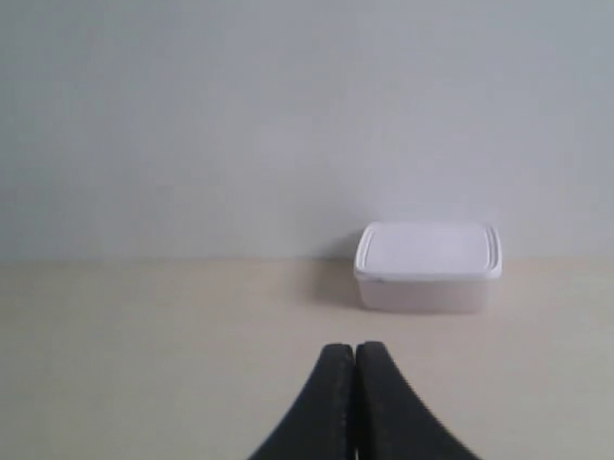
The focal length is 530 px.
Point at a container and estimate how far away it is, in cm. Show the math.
Position in the image: (429, 269)
Edge pixels: (354, 267), (501, 267)
Size in pixels = 501 - 354 = 147 px
Real size: about 18.5 cm
Distance = focal length * real size / size in pixels = 530 * 18.5 / 147 = 66.7 cm
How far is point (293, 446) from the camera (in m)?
0.08
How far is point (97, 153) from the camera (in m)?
0.81
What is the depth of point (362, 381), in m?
0.10
